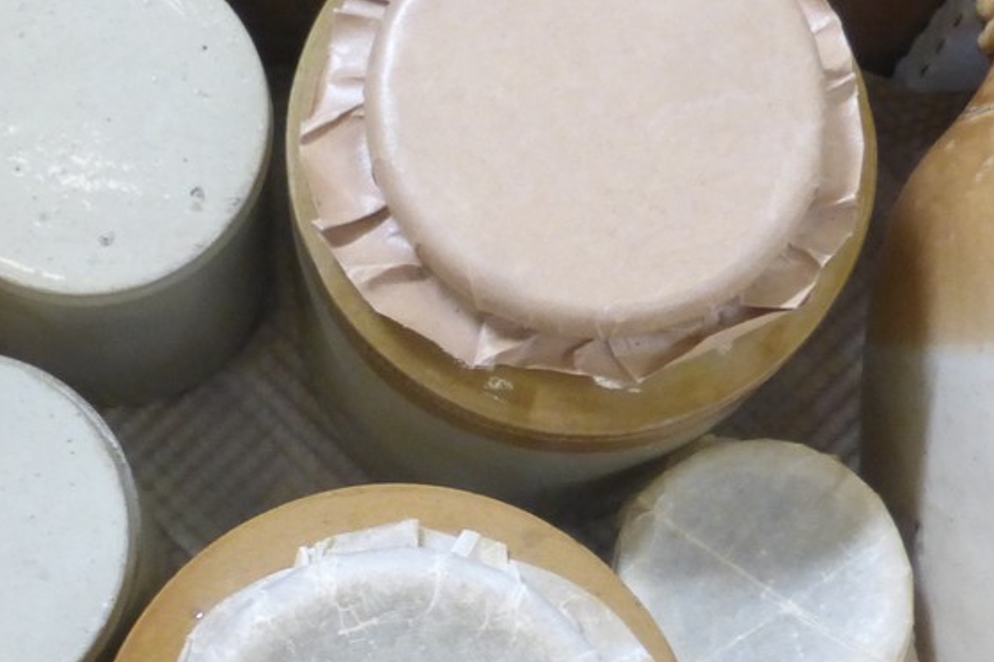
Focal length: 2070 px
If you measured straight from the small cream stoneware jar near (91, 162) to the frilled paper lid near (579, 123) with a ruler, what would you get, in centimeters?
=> 13.9 centimeters
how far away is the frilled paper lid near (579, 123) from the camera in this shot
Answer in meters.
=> 0.510 meters
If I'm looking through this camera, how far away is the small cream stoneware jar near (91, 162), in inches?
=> 22.3 inches
